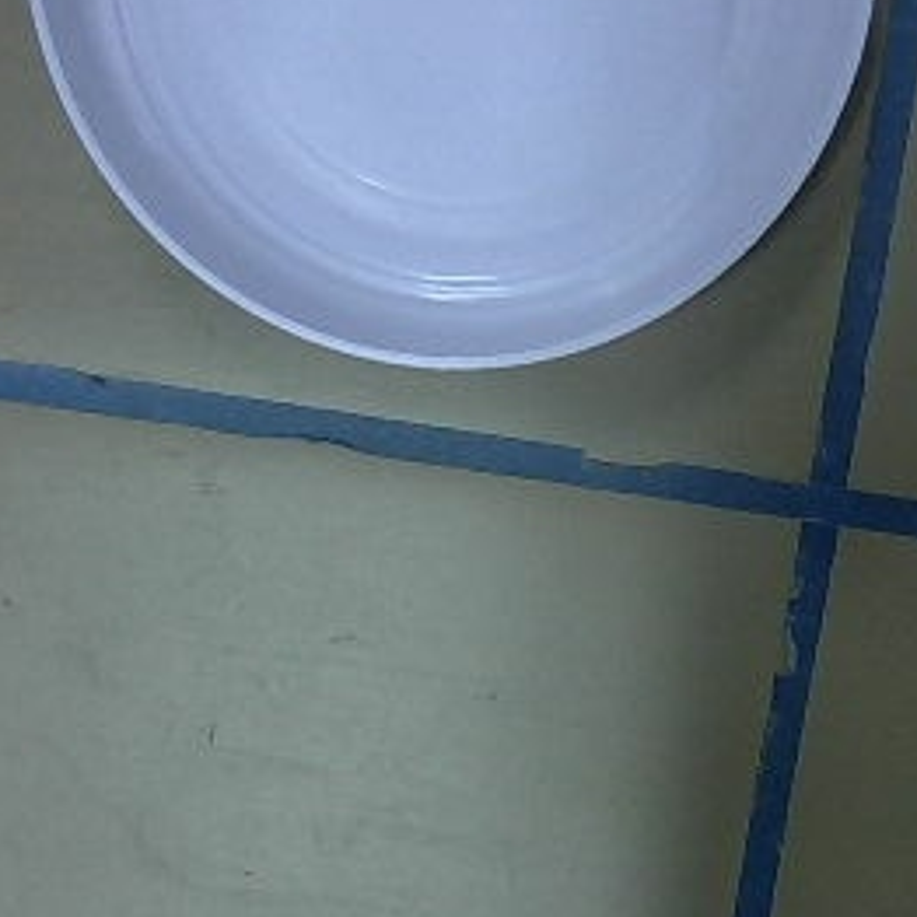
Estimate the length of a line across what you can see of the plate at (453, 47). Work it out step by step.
Physical size: about 19.3 cm
Edges: (47, 57), (859, 57)
Size in pixels = 859 - 47 = 812 px
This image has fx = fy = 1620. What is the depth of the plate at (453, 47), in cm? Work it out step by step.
Distance from the camera = focal length * physical size / size in pixels = 1620 * 19.3 / 812 = 38.5 cm
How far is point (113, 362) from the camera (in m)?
0.42
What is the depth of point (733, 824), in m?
0.44
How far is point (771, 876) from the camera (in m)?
0.45
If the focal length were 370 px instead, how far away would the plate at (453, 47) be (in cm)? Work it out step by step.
Distance from the camera = focal length * physical size / size in pixels = 370 * 19.3 / 812 = 8.8 cm
